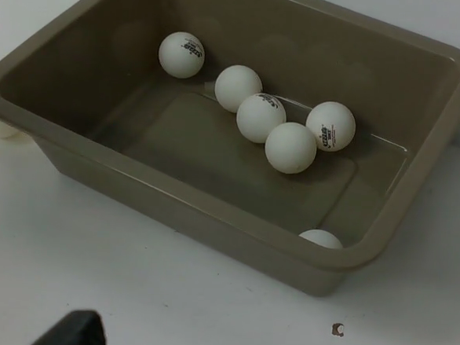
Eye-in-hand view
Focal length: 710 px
In reality, the ball @ <182, 50> is 3.9 cm wide.
Relative to the camera, the ball @ <182, 50> sits at a depth of 61.9 cm.
